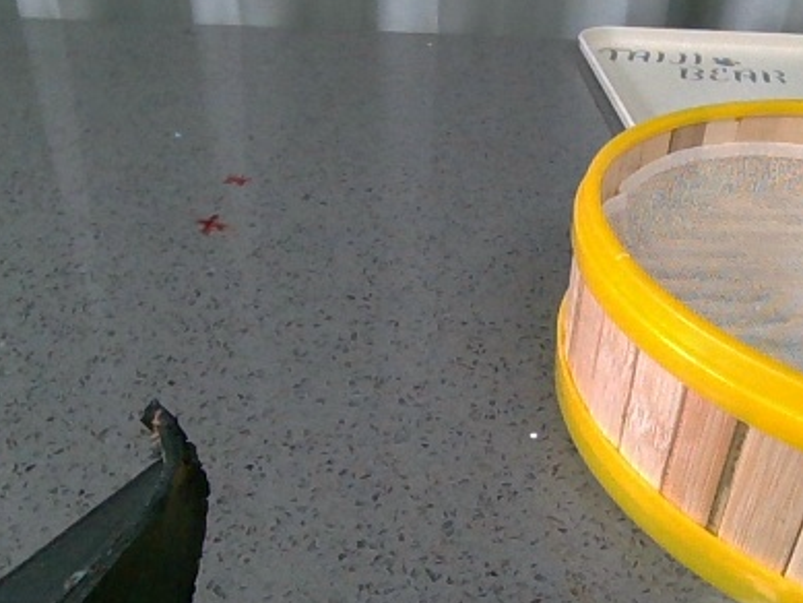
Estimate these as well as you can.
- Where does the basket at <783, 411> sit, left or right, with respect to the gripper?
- Right, that's it.
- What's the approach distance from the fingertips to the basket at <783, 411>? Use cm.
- 6.2 centimetres ahead.
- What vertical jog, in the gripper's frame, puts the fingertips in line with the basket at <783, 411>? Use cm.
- You'd move 4.2 centimetres down.
